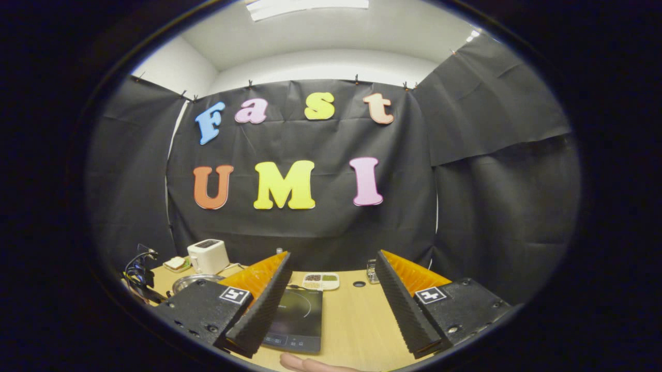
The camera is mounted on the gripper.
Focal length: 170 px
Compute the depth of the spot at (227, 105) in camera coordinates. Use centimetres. 92.1 centimetres.
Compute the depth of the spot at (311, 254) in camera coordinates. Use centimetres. 88.2 centimetres.
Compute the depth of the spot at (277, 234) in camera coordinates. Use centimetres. 88.2 centimetres.
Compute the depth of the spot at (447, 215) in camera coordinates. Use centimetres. 76.1 centimetres.
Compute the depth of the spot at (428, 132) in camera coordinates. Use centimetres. 92.1 centimetres.
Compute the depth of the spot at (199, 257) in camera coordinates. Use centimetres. 52.5 centimetres.
